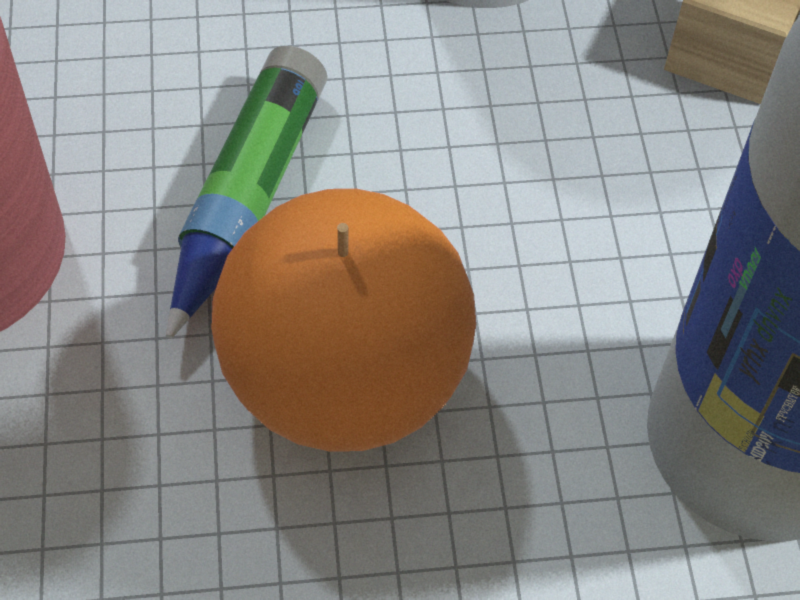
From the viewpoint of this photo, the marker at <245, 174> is 39 cm away.
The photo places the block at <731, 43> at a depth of 42 cm.
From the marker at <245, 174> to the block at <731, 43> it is 15 cm.
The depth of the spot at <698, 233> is 41 cm.
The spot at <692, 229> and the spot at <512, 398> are 8 cm apart.
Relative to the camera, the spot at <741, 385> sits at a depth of 31 cm.
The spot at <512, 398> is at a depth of 38 cm.
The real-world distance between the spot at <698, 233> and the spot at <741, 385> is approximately 11 cm.
